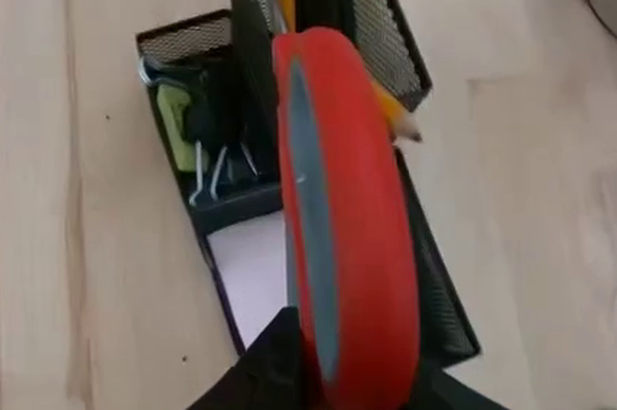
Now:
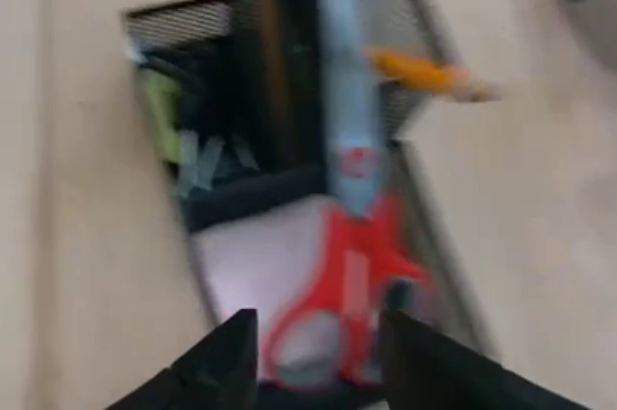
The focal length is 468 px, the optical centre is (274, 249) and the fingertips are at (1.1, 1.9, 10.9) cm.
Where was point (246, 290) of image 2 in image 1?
[257, 284]
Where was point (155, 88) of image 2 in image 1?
[167, 102]
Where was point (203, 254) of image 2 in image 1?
[216, 254]
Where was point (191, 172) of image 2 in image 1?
[200, 183]
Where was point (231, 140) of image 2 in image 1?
[240, 149]
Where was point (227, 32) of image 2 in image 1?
[229, 42]
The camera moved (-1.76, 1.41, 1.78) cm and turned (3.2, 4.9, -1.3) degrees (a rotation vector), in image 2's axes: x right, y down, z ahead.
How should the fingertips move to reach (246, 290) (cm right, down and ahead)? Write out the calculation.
Match in image 1: (257, 284)
Lens distortion: small
Without the rotation = (257, 284) rotated by (-3.2, -4.9, 1.3) degrees = (215, 310)
Parallax in x = 215 − 246 = -31 px
Pixels from centre = 215 − 274 = -59 px
Depth = (focal length × move right − pixels from centre × move ahead) ÷ parallax = (468 × (-1.76) − (-59) × 1.78) ÷ (-31) = (-823.68 − (-105.02)) ÷ (-31) = -718.66 ÷ (-31) = 23.2 cm
Right of the camera = (x − centre x) × depth ÷ focal length = (246 − 274) × 23.2 ÷ 468 = -1.4 cm
Down from the camera = (y − centre y) × depth ÷ focal length = (290 − 249) × 23.2 ÷ 468 = 2.0 cm
Offset = (right, down, depth) − fingertips = (-1.4, 2.0, 23.2) − (1.1, 1.9, 10.9) = (-2.5, 0.1, 12.3) cm
Between the fingers? no
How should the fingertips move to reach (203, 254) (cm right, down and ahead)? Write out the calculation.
Match in image 1: (216, 254)
Lens distortion: small
Without the rotation = (216, 254) rotated by (-3.2, -4.9, 1.3) degrees = (174, 279)
Parallax in x = 174 − 203 = -29 px
Pixels from centre = 174 − 274 = -100 px
Depth = (focal length × move right − pixels from centre × move ahead) ÷ parallax = (468 × (-1.76) − (-100) × 1.78) ÷ (-29) = (-823.68 − (-178)) ÷ (-29) = -645.68 ÷ (-29) = 22.3 cm
Right of the camera = (x − centre x) × depth ÷ focal length = (203 − 274) × 22.3 ÷ 468 = -3.4 cm
Down from the camera = (y − centre y) × depth ÷ focal length = (254 − 249) × 22.3 ÷ 468 = 0.2 cm
Offset = (right, down, depth) − fingertips = (-3.4, 0.2, 22.3) − (1.1, 1.9, 10.9) = (-4.5, -1.7, 11.4) cm
Between the fingers? no
